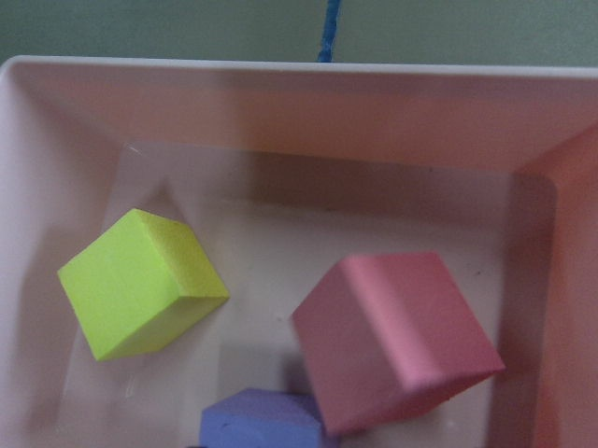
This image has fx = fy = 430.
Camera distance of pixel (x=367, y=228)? About 10.7 inches.
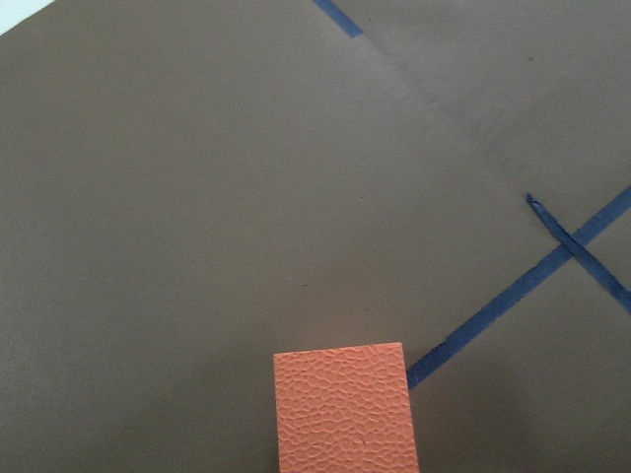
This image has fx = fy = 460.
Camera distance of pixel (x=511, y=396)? About 10.1 inches.
